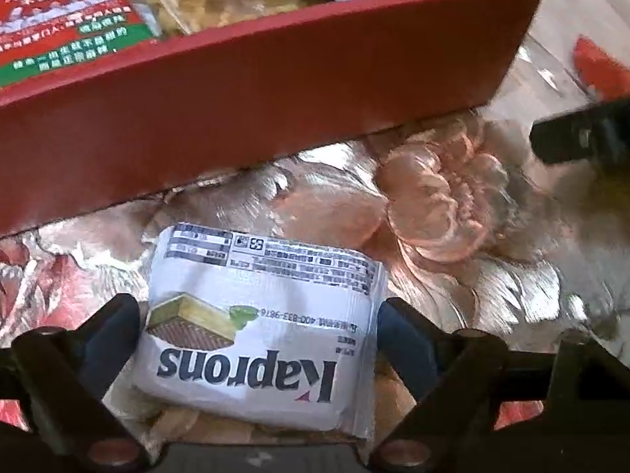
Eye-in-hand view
Q: To line the red packet at 56,4 up horizontally with the small white pack at 260,330 in the image, which way should it slide, right or left?
A: right
Q: If a sheet slid horizontally across the camera's lens and covered the red packet at 56,4 before the small white pack at 260,330, which side did it come in from, right or left?
A: left
Q: Facing the lens head-on, would the red box at 156,116 be off to your right or left?
A: right
